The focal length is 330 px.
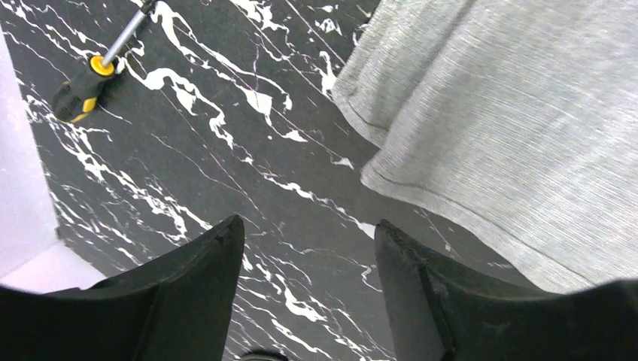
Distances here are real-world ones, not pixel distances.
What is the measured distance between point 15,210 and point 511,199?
554mm

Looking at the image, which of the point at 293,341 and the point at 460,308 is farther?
the point at 293,341

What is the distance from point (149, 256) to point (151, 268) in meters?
0.338

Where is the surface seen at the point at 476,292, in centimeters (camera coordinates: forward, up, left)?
(6.4, -2.2, -3.2)

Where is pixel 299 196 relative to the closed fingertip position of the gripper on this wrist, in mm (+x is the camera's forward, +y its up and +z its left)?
(70, 9, 7)

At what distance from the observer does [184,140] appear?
0.244m

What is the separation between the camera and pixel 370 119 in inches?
6.55

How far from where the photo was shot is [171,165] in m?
0.267

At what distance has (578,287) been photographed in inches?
6.33

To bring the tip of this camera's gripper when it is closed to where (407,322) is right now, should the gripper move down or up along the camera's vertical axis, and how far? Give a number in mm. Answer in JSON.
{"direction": "down", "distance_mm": 24}

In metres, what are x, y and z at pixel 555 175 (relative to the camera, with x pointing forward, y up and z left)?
(0.140, 0.003, -0.106)

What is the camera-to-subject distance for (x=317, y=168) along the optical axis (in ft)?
0.655

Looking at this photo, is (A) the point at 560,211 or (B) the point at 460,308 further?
(A) the point at 560,211

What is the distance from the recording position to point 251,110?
20.0 cm

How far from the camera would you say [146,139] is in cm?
26.5

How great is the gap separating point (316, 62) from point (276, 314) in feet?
0.811

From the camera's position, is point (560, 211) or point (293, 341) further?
point (293, 341)

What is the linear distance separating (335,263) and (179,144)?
14.9cm

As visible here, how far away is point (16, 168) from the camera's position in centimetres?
38.8

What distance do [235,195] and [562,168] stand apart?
20.0cm

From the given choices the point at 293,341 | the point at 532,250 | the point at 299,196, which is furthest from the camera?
the point at 293,341

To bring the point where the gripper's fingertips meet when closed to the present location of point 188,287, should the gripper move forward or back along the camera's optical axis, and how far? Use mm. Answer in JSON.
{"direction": "back", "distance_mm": 66}

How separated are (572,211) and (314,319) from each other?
216 mm

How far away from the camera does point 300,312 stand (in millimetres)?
295

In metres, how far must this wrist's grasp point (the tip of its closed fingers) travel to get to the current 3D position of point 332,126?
0.059

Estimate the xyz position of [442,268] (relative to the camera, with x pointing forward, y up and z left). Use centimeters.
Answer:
(8.5, -2.2, -3.4)

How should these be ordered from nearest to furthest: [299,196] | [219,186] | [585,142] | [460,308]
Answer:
[460,308] → [585,142] → [299,196] → [219,186]
